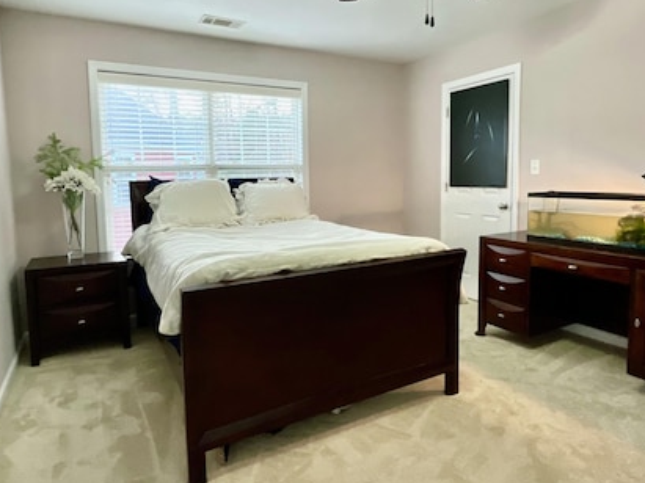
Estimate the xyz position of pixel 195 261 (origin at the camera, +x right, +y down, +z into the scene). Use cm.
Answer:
(-56, 8, 182)

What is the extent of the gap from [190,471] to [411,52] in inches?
156

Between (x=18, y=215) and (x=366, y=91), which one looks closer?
(x=18, y=215)

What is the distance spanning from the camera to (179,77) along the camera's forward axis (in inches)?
136

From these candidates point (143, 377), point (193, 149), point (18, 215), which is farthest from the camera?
point (193, 149)

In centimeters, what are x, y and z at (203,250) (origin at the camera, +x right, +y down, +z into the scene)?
(-62, 4, 214)

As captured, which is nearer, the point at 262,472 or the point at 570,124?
the point at 262,472

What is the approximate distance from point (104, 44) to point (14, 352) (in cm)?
231

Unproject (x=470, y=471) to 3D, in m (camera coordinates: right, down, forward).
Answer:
(0.58, 0.90, 1.76)

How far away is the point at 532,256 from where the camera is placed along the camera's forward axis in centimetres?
284

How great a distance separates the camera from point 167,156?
351 cm

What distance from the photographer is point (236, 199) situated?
11.5 feet

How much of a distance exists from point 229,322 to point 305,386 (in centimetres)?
49

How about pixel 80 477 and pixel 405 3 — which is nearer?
pixel 80 477

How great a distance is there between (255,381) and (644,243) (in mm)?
2314

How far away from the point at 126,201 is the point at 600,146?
11.8ft

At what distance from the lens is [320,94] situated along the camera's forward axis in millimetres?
4141

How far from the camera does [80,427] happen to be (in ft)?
6.66

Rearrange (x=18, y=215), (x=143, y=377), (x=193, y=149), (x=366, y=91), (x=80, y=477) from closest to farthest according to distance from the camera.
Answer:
(x=80, y=477)
(x=143, y=377)
(x=18, y=215)
(x=193, y=149)
(x=366, y=91)

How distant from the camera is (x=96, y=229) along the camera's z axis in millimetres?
3298

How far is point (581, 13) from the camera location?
9.69 ft

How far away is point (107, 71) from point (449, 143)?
122 inches

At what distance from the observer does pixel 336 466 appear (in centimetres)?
177
